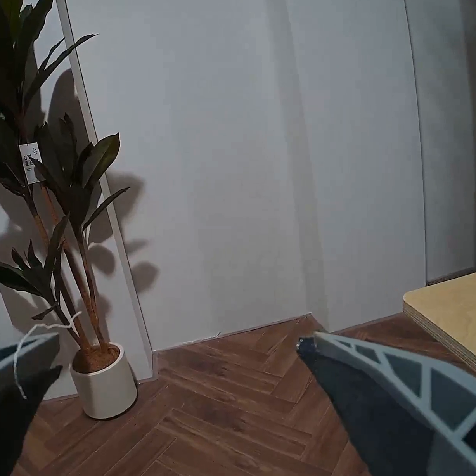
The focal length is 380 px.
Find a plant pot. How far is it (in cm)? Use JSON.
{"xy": [108, 392], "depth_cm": 135.7}
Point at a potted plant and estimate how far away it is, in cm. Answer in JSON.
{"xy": [39, 161], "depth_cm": 119.3}
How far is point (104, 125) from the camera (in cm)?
151.3
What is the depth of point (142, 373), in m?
1.593
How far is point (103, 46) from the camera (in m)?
1.436
